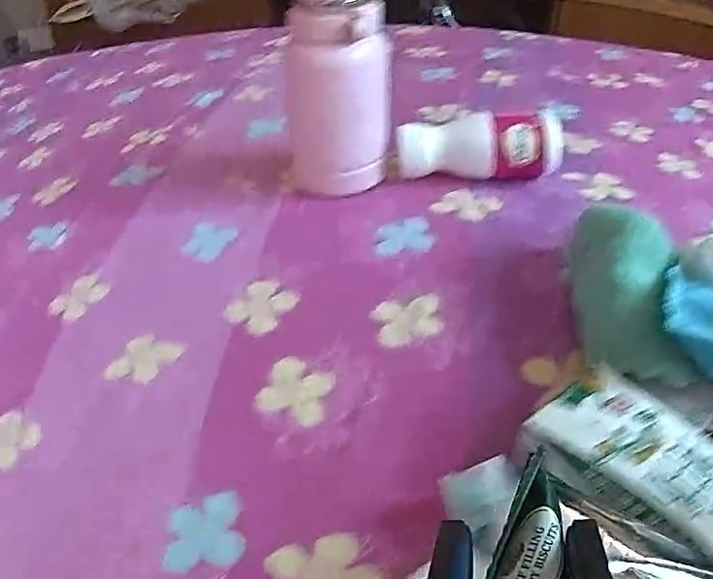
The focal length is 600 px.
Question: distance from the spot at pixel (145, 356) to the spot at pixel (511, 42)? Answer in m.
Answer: 0.589 m

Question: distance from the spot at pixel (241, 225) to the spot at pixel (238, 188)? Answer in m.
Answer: 0.050 m

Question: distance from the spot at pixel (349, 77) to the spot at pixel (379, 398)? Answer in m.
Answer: 0.201 m

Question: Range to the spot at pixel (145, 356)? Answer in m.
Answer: 0.313 m

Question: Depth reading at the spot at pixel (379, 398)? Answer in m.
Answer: 0.278 m

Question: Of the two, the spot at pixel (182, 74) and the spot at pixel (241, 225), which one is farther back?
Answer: the spot at pixel (182, 74)

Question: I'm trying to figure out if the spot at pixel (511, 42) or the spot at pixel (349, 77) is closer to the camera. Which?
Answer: the spot at pixel (349, 77)

